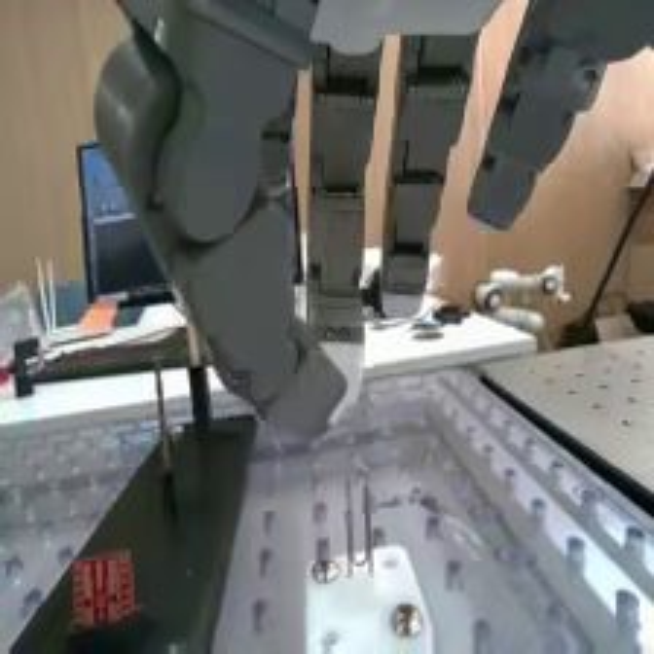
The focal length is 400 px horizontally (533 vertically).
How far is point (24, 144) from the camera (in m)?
2.491
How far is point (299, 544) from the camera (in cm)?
17.8
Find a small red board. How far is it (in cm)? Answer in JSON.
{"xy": [103, 588], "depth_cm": 13.4}
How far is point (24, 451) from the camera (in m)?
0.312
